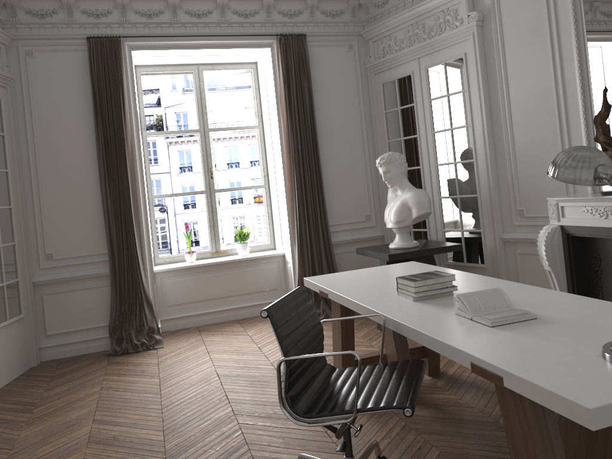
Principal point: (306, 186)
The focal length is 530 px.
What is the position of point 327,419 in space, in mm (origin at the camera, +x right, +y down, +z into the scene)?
(83, 908, 2061)

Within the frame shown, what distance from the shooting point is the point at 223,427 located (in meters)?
3.22

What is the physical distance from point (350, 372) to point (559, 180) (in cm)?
128

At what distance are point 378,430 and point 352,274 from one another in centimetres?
110

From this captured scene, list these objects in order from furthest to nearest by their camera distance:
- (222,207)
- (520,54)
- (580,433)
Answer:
(222,207)
(520,54)
(580,433)

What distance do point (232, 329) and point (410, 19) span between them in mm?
3735

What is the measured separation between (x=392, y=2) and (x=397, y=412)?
4.27 metres

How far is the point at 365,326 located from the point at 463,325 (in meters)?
3.03

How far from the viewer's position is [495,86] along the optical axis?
4781mm

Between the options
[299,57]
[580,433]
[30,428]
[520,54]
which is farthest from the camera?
[299,57]

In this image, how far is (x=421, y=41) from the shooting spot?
5.38m

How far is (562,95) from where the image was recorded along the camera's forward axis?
425 centimetres

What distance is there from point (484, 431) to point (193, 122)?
7.34 metres

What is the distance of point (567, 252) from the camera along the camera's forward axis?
12.6 ft

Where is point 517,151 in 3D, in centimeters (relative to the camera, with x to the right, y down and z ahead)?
(186, -31, 465)

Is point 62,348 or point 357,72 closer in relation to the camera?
point 62,348

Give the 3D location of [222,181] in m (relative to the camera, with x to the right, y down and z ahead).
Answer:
(-1.46, -0.09, 9.21)

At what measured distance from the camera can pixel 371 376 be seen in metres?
2.35

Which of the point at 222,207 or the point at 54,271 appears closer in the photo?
the point at 54,271

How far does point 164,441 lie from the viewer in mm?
3100

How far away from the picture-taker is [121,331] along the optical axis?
17.0 ft

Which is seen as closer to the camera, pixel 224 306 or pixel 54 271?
pixel 54 271

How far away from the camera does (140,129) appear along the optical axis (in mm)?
6109
